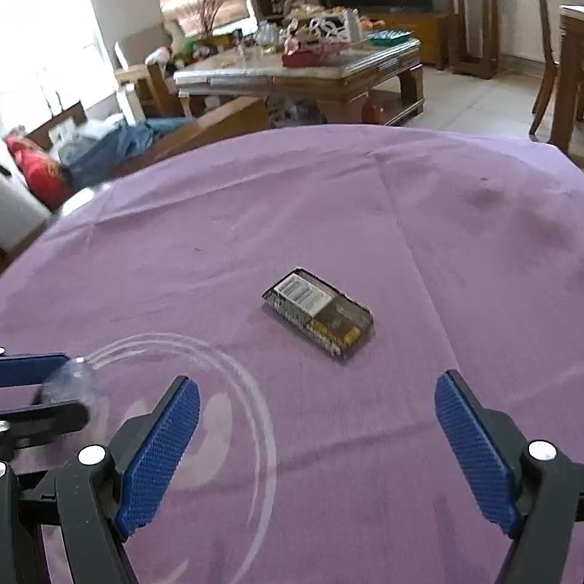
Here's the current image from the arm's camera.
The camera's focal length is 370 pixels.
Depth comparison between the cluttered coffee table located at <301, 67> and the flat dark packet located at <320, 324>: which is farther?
cluttered coffee table
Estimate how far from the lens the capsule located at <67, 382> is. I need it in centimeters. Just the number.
17
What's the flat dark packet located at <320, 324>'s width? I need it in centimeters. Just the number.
3
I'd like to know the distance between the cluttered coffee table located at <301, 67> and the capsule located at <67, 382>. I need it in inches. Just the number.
67
